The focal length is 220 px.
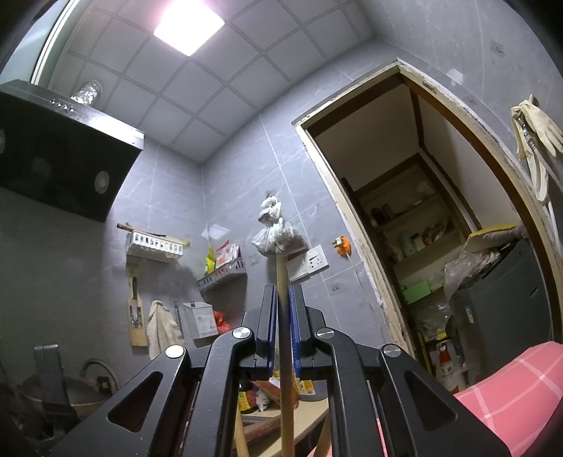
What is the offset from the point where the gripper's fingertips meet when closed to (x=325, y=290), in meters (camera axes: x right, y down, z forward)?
(0.168, 0.168, 0.633)

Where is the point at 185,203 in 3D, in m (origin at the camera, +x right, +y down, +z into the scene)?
(-0.573, -0.192, 1.232)

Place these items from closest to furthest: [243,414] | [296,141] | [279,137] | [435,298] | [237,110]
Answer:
[243,414] < [296,141] < [279,137] < [237,110] < [435,298]

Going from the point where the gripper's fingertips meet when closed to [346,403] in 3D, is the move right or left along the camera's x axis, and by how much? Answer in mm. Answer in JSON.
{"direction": "right", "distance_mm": 18}

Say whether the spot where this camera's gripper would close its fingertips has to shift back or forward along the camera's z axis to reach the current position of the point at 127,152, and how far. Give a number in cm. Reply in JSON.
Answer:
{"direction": "forward", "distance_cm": 37.9}

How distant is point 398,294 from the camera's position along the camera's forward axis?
130.1cm

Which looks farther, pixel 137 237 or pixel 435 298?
pixel 435 298

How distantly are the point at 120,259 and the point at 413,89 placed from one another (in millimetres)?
1658

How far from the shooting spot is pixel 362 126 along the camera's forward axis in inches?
57.93

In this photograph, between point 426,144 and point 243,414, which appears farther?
point 426,144

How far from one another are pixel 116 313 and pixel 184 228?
632mm

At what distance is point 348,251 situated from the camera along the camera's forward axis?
74.6 centimetres

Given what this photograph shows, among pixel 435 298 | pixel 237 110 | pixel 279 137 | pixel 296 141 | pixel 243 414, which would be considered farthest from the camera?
pixel 435 298

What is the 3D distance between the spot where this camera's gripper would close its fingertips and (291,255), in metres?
0.741

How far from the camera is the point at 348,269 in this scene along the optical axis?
735mm

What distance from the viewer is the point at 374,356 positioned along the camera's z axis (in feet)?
0.220

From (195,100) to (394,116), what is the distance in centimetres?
151.7

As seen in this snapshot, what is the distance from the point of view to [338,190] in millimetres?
838

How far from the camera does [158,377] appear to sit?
0.178 ft

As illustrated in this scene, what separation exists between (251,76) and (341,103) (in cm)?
57.1

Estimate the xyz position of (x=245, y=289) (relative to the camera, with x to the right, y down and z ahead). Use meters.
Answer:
(-0.159, 0.258, 0.983)

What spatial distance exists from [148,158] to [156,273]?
0.750 metres

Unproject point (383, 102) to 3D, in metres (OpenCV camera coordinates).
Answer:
(0.780, -0.988, 1.262)

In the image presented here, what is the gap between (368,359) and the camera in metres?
0.067

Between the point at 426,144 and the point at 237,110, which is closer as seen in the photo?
the point at 237,110

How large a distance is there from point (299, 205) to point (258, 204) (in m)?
0.241

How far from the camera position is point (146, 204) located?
973 mm
